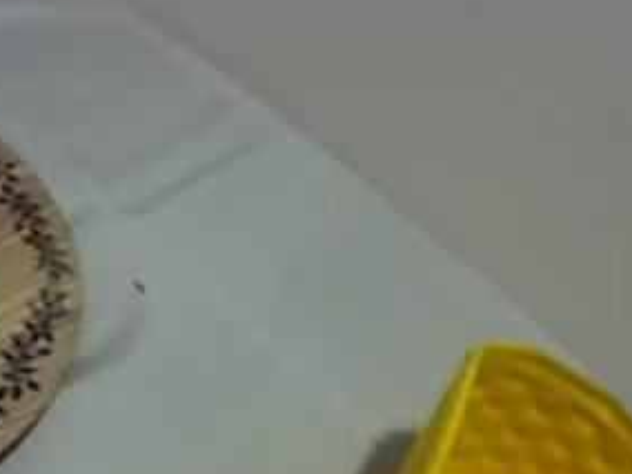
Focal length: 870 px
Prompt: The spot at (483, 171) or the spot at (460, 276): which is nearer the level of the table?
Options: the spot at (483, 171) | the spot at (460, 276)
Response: the spot at (460, 276)

